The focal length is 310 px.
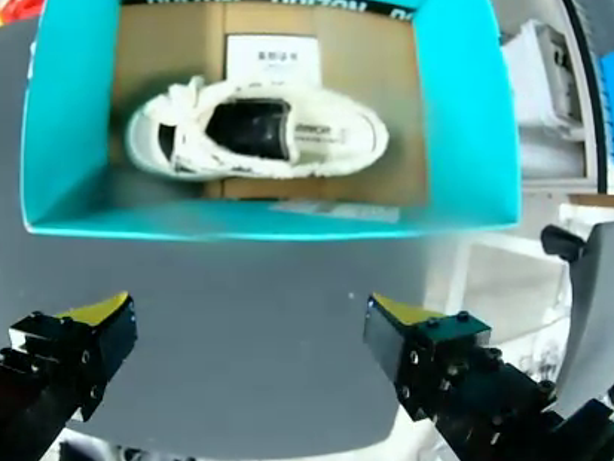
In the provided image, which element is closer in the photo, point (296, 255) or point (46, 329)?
point (46, 329)

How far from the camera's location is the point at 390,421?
42.8 centimetres

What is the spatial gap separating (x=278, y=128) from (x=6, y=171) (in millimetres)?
379

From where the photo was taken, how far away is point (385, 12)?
322 millimetres

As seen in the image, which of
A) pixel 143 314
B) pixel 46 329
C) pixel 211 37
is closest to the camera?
pixel 46 329

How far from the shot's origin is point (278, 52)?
0.32 metres

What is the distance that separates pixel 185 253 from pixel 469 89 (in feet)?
1.17

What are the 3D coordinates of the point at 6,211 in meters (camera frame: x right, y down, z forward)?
(-0.403, -0.010, 0.283)

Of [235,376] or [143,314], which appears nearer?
[143,314]

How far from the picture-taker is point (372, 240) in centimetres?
37.3

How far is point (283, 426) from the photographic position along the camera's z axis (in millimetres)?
394

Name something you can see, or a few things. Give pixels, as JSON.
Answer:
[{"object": "teal box", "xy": [268, 222]}]

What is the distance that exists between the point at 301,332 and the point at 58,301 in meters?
0.32

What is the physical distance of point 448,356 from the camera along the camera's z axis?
78 millimetres

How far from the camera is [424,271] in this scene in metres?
0.39

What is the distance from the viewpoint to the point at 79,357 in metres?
0.06

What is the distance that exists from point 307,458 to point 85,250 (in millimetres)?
456

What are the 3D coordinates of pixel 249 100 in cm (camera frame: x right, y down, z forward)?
(-5.0, -11.7, 26.3)
